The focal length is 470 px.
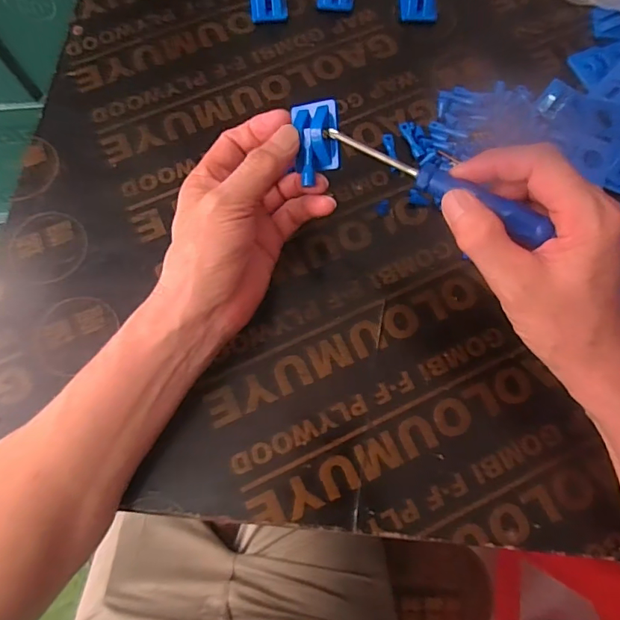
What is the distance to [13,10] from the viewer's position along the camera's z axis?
690 millimetres

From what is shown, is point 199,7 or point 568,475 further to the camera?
point 199,7

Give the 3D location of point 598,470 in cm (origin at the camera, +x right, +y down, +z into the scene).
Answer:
(21.0, 11.6, 33.9)

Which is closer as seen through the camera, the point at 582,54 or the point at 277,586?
the point at 582,54

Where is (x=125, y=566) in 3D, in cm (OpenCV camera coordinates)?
(-21.8, 30.4, 56.5)

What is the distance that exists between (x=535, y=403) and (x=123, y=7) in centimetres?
52.2

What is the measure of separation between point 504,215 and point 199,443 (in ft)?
0.85

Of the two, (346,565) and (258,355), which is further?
(346,565)

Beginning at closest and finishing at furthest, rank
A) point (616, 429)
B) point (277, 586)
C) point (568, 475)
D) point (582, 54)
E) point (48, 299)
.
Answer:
1. point (616, 429)
2. point (568, 475)
3. point (48, 299)
4. point (582, 54)
5. point (277, 586)

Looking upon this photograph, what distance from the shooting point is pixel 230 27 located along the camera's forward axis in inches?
17.80

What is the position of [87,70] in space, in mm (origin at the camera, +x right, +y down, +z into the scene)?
(-206, -222, 435)

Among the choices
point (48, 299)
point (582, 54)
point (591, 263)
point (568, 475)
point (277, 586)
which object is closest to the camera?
point (591, 263)

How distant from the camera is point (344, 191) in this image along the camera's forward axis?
403 millimetres

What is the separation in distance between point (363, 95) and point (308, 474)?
1.082 ft

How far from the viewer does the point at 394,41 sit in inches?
17.51

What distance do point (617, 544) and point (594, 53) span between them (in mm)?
427

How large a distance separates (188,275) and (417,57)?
1.059 ft

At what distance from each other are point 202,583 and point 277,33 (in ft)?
1.95

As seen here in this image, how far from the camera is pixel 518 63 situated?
0.44 metres

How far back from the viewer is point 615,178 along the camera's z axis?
1.296 feet

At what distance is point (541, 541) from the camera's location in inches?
13.02

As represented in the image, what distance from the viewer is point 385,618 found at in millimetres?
531

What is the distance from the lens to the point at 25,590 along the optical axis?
0.28 meters
